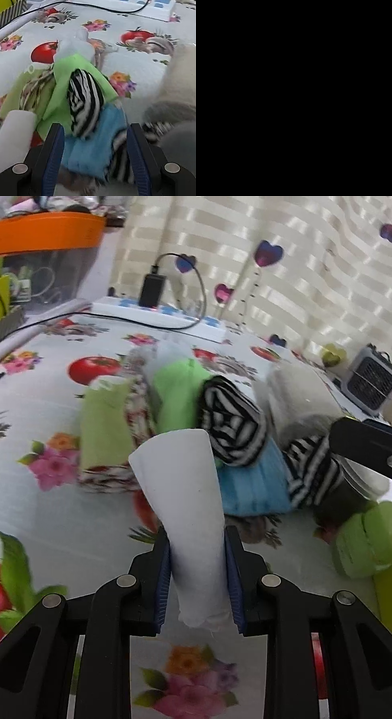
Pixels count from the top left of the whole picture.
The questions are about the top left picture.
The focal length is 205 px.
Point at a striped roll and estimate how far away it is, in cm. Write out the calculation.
Pixel: (83, 101)
Edge pixels: (82, 69), (90, 132)
Span in the image = sqrt((90 - 82)**2 + (132 - 69)**2) = 64 px
Physical span ~ 6.8 cm
Depth = focal length * physical span / span in the image = 205 * 6.8 / 64 = 21.8 cm
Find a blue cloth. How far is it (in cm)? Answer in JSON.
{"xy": [91, 147], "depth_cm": 19.6}
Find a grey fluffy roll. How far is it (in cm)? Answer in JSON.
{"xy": [195, 88], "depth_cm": 18.4}
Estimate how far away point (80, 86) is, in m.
0.213
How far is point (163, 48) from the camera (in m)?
0.341
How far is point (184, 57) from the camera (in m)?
0.227
